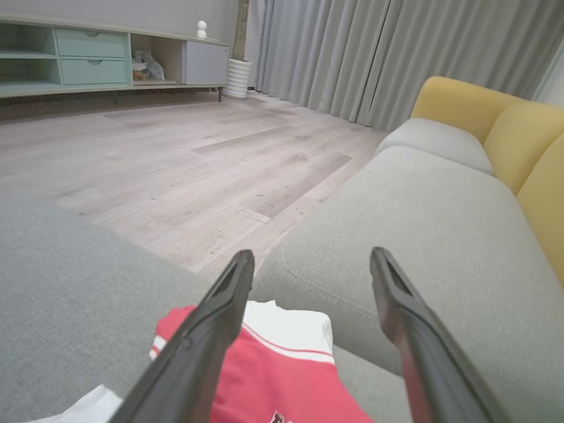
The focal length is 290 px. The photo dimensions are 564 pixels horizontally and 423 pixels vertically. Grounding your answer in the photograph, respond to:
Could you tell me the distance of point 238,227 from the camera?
1.125 metres

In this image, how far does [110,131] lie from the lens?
1760 millimetres

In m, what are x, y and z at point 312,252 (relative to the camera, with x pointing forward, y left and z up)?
(0.489, -0.052, -0.070)

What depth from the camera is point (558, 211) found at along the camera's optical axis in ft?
2.465

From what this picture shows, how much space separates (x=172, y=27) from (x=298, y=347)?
295.0 cm

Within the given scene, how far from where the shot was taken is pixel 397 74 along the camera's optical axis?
298.6 centimetres

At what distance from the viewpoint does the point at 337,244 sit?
19.79 inches

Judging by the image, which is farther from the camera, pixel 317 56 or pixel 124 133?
pixel 317 56

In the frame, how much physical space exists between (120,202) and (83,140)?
0.683m

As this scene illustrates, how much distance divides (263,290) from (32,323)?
297 mm

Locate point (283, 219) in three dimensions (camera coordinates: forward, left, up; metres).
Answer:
(1.234, -0.007, -0.036)

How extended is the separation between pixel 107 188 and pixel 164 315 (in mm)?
1097

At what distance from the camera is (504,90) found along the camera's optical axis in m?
2.589

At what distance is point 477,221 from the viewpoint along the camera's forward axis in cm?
67.4

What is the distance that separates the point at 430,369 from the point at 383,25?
3546 millimetres

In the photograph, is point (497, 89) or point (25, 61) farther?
point (497, 89)

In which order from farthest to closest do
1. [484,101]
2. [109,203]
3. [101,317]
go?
[484,101] → [109,203] → [101,317]

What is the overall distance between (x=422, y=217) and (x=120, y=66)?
2.085 meters

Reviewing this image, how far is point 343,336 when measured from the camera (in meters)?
0.414

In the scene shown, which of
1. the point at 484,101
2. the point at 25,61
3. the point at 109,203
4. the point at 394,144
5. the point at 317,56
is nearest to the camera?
the point at 109,203

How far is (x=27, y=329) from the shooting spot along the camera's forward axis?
26.1 cm

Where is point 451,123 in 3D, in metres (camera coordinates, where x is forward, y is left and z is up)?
(2.189, -1.313, 0.688)
